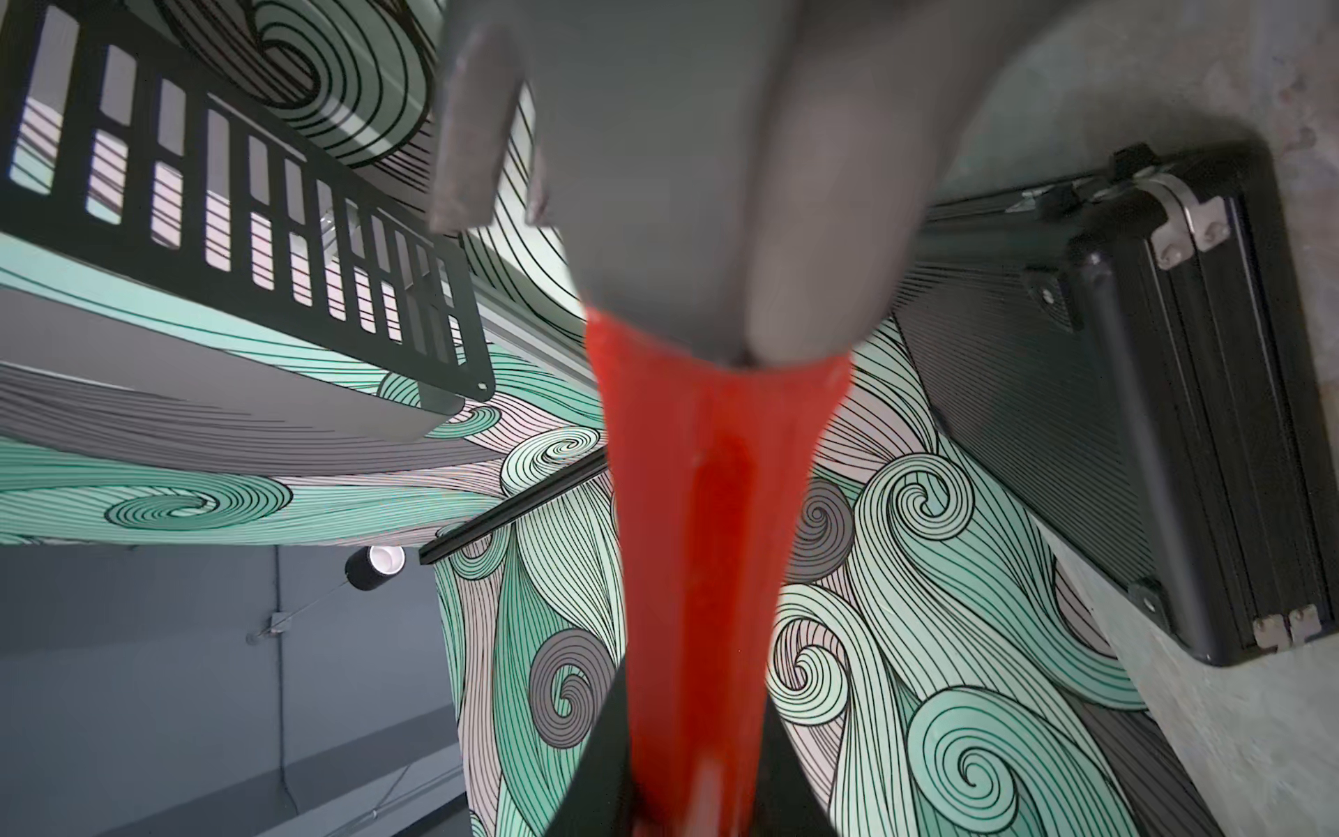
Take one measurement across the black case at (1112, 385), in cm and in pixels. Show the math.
Actual size ≈ 20.2 cm
Opposite edges: (1070, 178), (1162, 626)
Apparent size = √((1162 − 1070)² + (626 − 178)²) = 457 px
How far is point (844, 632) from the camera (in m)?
0.648
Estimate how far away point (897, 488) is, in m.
0.661
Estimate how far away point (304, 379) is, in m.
0.211
